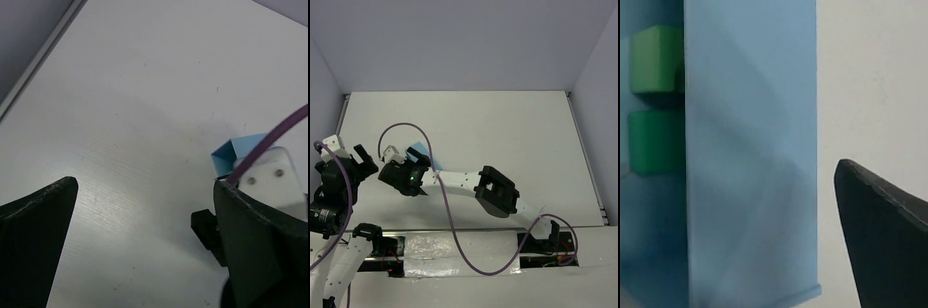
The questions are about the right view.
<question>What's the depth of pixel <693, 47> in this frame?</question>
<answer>roughly 5.5 inches</answer>
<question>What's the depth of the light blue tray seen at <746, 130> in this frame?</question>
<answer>roughly 6.3 inches</answer>
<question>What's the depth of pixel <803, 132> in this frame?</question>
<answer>roughly 7.1 inches</answer>
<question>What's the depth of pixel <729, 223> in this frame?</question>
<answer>roughly 6.3 inches</answer>
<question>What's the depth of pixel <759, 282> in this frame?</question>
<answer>roughly 6.8 inches</answer>
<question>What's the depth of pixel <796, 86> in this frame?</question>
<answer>roughly 6.9 inches</answer>
